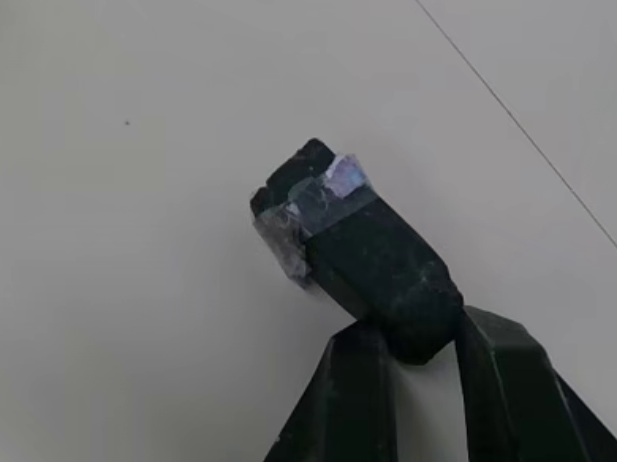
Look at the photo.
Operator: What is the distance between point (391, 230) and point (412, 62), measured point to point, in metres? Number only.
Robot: 0.049
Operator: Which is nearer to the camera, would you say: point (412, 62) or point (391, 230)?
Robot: point (391, 230)
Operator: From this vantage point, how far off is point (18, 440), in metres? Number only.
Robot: 0.088
